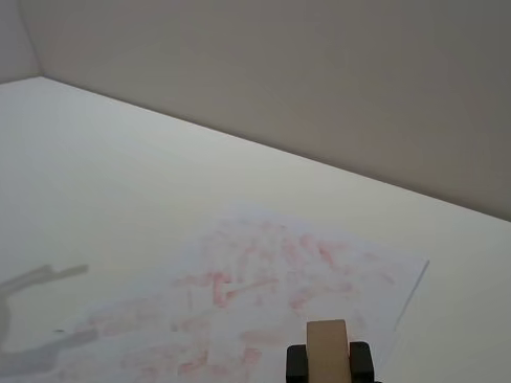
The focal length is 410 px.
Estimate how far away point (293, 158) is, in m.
0.521
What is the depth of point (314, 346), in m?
0.166
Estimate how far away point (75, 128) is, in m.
0.584
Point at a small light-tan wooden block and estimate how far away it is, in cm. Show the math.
Pixel: (329, 381)
Edge pixels: (308, 382), (351, 379)
Size in the image = sqrt((351 - 308)^2 + (382 - 379)^2) = 43 px
Actual size ≈ 1.6 cm
Distance from the camera = focal length * actual size / size in the image = 410 * 1.6 / 43 = 15.3 cm
